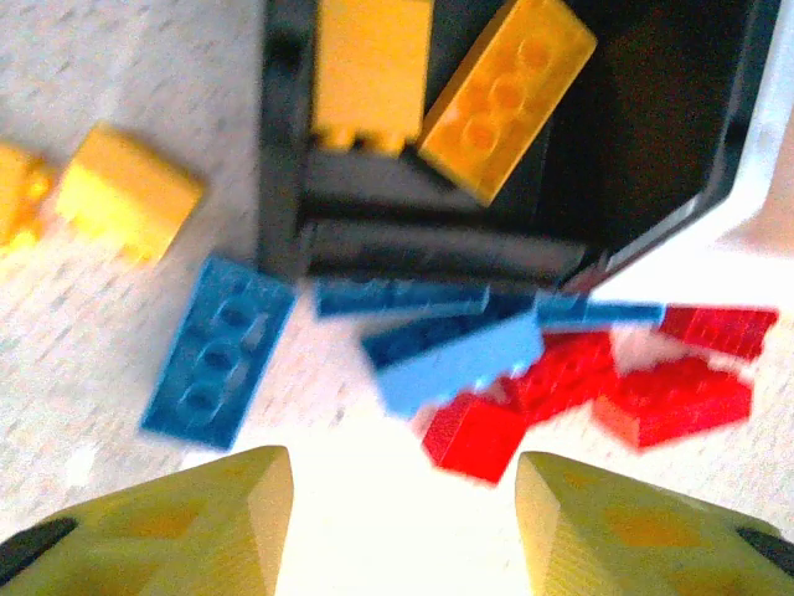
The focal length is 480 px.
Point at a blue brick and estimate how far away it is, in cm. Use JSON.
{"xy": [238, 313], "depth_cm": 15.9}
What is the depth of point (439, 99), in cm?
16.5
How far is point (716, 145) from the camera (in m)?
0.123
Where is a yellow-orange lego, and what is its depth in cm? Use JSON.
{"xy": [125, 198], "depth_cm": 13.4}
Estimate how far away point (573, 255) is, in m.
0.160
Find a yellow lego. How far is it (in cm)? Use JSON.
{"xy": [534, 49], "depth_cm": 15.8}
